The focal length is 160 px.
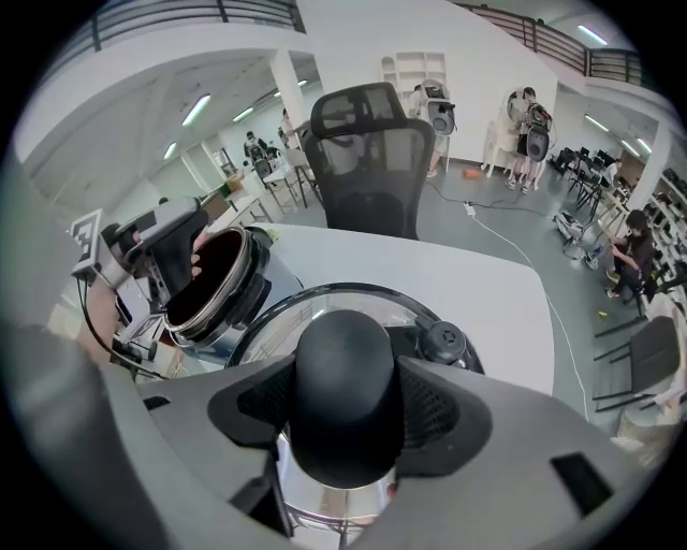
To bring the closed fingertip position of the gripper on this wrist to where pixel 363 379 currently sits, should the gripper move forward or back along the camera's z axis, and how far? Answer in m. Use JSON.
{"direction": "back", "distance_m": 0.036}

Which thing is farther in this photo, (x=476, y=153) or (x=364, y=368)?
(x=476, y=153)

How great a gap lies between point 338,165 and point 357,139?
13.7 centimetres

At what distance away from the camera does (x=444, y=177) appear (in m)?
2.043

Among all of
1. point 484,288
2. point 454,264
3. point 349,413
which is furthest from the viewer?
point 454,264

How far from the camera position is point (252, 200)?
178.8 cm

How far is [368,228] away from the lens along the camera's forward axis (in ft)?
2.454

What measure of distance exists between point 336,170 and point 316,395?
29.57 inches

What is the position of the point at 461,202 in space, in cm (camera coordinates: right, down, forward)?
(139.4, -92.0, 166.6)

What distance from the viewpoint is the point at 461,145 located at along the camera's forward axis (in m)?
2.002

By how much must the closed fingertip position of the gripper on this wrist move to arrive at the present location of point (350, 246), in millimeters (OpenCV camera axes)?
(13, -137, 338)

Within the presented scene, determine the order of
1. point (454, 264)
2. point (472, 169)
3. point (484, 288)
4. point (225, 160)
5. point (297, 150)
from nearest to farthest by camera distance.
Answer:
point (484, 288)
point (454, 264)
point (297, 150)
point (472, 169)
point (225, 160)

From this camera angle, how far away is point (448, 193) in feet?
5.927

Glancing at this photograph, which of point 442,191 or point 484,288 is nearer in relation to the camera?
point 484,288

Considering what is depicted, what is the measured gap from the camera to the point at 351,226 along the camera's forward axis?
0.770m

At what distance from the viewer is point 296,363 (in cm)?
8.1

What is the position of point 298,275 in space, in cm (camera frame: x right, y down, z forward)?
(-13.3, -0.4, 42.9)

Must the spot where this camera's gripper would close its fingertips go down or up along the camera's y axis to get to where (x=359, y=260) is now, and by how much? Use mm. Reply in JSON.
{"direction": "up", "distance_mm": 95}

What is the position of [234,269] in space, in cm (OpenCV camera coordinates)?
(-15.9, -1.1, 20.0)

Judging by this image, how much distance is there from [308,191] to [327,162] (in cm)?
230.5

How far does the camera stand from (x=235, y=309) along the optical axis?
197 mm

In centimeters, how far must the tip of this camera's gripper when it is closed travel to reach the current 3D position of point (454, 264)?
35.2

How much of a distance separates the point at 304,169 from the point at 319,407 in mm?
2220

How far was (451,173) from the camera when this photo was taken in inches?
82.47

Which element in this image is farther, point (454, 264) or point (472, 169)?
point (472, 169)

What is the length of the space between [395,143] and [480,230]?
1.516 m

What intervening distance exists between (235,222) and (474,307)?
221.9 centimetres
